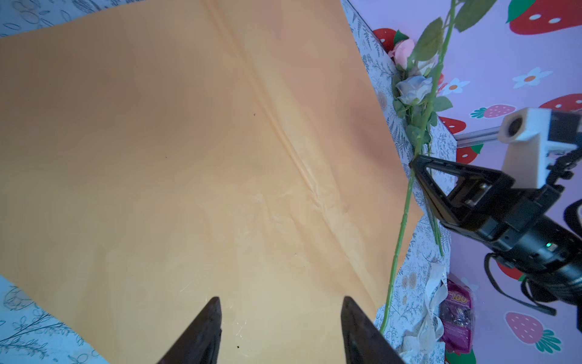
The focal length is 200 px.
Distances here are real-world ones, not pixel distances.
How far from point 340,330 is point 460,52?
0.611 metres

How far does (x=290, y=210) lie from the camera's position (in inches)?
11.76

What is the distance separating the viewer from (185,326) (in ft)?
0.712

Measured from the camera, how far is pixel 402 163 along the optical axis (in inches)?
19.24

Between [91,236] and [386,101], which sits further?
[386,101]

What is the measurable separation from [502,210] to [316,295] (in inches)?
9.64

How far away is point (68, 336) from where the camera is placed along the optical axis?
16.8 cm

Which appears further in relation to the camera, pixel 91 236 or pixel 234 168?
pixel 234 168

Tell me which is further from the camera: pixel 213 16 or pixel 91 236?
pixel 213 16

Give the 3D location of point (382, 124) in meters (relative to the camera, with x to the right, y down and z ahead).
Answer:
(0.219, -0.135, 0.445)

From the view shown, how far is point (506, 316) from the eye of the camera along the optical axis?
0.554 meters

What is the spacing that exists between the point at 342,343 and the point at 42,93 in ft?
1.565

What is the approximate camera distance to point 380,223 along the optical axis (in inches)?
16.88

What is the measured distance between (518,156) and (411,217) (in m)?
0.325

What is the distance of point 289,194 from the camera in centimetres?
29.8

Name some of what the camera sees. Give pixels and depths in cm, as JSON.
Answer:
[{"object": "orange paper", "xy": [188, 158], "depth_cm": 22.5}]

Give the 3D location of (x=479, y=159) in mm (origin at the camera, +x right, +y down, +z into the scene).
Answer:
(662, -97, 682)

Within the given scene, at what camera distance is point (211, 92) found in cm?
24.0
